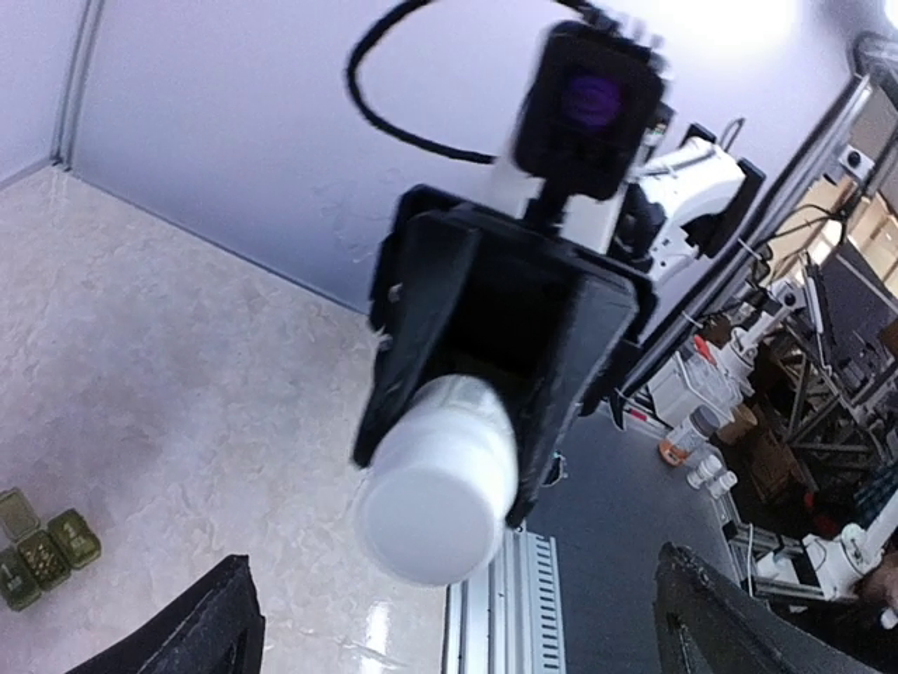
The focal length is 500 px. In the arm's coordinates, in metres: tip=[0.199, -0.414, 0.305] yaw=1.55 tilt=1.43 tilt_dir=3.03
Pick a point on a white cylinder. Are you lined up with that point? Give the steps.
White cylinder: at (441, 485)
Going straight down, the gripper lands at: (456, 583)
Error right in the image: about -0.014 m
Error up in the image: about 0.008 m
Image right, in the arm's axes = (cos(yaw), sin(yaw)) = (cos(1.55), sin(1.55)) = (0.021, 1.000)
Image up, in the arm's axes = (-sin(yaw), cos(yaw)) = (-1.000, 0.021)
Move = error right * image right + error up * image up = -0.014 * (0.021, 1.000) + 0.008 * (-1.000, 0.021) = (-0.008, -0.014) m
Goal = tip + move = (0.199, -0.414) + (-0.008, -0.014) = (0.191, -0.428) m
Distance to move = sqrt((-0.008)^2 + (-0.014)^2) = 0.016 m
Lined up (within 0.02 m)? 0.016 < 0.02, so yes
